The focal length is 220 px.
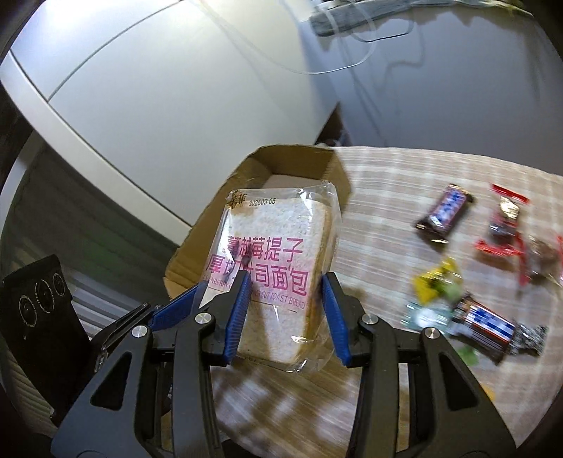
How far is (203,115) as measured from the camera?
34.2cm

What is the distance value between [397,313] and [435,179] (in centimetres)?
16.6

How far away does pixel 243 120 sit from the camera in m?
0.41

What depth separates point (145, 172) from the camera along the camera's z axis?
28.7 cm

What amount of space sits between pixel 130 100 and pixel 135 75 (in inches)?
1.87

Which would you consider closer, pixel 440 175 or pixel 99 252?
pixel 440 175

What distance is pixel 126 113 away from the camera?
0.782 feet

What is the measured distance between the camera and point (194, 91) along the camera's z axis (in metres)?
0.32

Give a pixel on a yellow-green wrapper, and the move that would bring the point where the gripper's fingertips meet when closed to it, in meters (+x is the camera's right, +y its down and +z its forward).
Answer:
(436, 285), offset (0.140, 0.021, 0.027)

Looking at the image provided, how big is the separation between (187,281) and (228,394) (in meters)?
0.18

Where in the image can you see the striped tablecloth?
(405, 169)

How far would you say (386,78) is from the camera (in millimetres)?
496

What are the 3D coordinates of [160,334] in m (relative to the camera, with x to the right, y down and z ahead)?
(-0.048, 0.044, 0.068)

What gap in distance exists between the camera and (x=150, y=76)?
24.6 cm

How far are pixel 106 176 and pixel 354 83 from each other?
71.3 cm

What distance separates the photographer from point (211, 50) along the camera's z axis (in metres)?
0.31

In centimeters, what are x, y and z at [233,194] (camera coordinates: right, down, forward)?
(-3.9, -2.2, 16.4)

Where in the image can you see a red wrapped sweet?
(507, 226)

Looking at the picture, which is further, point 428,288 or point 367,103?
point 367,103

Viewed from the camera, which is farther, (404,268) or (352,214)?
(352,214)
